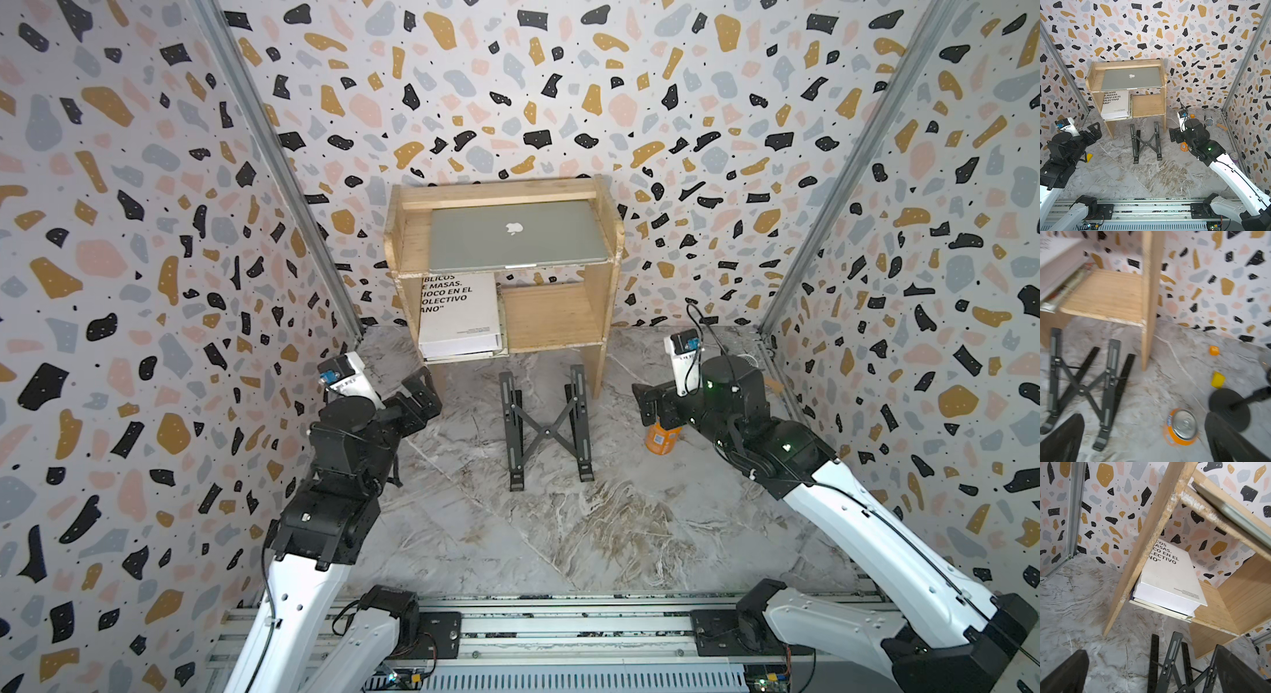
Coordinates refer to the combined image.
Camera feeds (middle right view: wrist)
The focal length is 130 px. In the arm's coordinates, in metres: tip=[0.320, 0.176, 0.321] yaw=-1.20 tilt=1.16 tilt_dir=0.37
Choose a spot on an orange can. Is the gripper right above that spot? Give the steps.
Orange can: pixel (1182, 426)
Going straight down, the gripper lands at: (1145, 450)
Offset right in the image ≈ 0.073 m
Offset up in the image ≈ 0.031 m
Image right, in the arm's axes = (cos(yaw), sin(yaw)) = (cos(-1.20), sin(-1.20)) = (0.362, -0.932)
Image up, in the arm's axes = (-sin(yaw), cos(yaw)) = (0.932, 0.362)
Move = offset right × image right + offset up × image up = 0.073 × (0.362, -0.932) + 0.031 × (0.932, 0.362) = (0.055, -0.057) m
Target = tip + move = (0.320, 0.176) + (0.055, -0.057) = (0.375, 0.119) m
Length of the move = √(0.055² + (-0.057)²) = 0.079 m
Lined up (within 0.02 m)? 0.079 ≥ 0.02, so no
